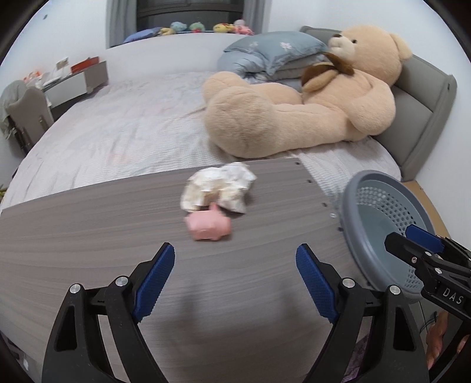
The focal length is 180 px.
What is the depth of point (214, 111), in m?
0.346
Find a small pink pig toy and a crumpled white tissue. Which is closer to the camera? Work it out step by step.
Small pink pig toy: pixel (207, 225), depth ≈ 18.2 cm
Crumpled white tissue: pixel (219, 190), depth ≈ 20.9 cm
Comparison: 18.2 < 20.9
Closer to the camera: small pink pig toy
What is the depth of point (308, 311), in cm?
15.2
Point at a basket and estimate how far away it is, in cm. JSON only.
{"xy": [380, 224], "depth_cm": 34.0}
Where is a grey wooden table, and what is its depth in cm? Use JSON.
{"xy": [88, 236], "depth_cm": 17.9}
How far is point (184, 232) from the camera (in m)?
0.205
